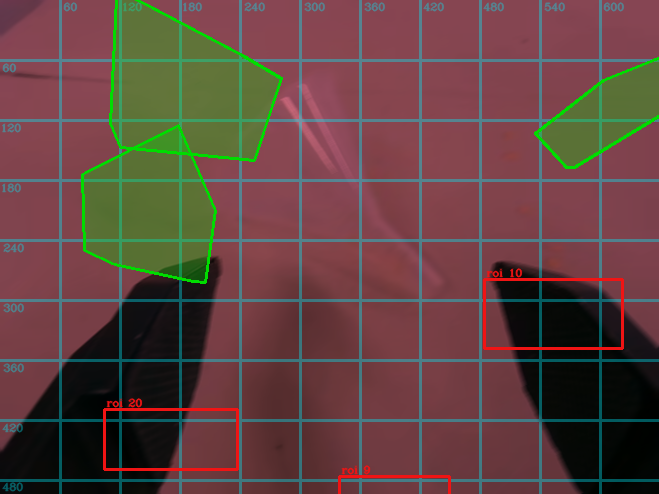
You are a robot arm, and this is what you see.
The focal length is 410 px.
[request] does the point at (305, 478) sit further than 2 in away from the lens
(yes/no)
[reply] Yes
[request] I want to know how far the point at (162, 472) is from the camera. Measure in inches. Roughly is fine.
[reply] 3
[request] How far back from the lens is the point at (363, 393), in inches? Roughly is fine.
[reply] 5
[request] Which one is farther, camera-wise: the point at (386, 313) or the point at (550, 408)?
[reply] point at (386, 313)
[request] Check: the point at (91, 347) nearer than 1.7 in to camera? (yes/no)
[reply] No
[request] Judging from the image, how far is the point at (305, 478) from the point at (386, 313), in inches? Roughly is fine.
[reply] 2
